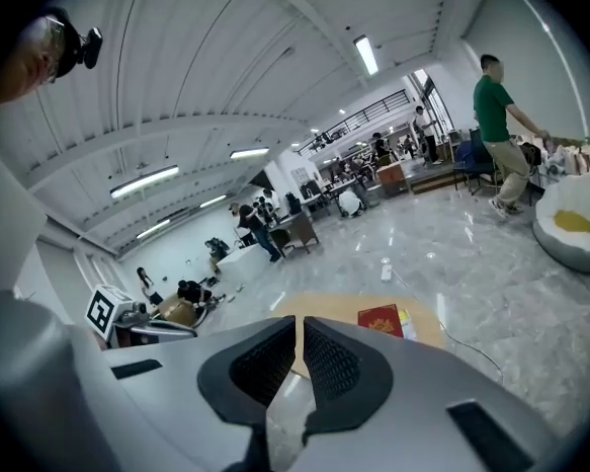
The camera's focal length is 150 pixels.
> Out of the book @ <381, 320> and the surface at <405, 173>, which is closer in?
Should be the book @ <381, 320>.
> How much distance separates the camera from the surface at <214, 225>?
Looks like 5.5 metres.
> distance camera the surface at <292, 382>
Close to 0.5 metres.
> Can you measure the book @ <381, 320> to the surface at <317, 151>?
About 6.2 metres, straight-line.
> checking depth order, the surface at <317, 151> or the surface at <184, 292> nearer the camera?
I'd say the surface at <184, 292>.
> Say the depth of the surface at <264, 294>.
2.3 metres, roughly.
> Looking at this photo, what's the depth of the surface at <337, 126>?
5.2 metres or so.
> Give an estimate of the distance between the surface at <337, 126> and the surface at <214, 225>.
About 6.1 metres.
